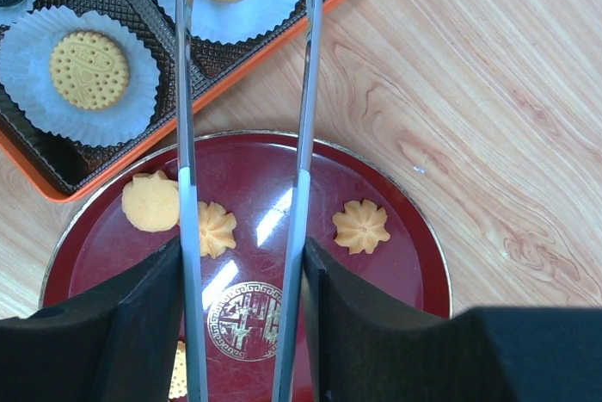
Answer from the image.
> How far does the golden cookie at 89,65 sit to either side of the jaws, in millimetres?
Left by 101 millimetres.
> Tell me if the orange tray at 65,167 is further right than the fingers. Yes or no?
No.
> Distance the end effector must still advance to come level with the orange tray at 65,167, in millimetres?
78 millimetres.
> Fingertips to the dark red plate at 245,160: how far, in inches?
4.8 inches.
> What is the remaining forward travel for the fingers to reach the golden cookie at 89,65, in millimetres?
128 millimetres.
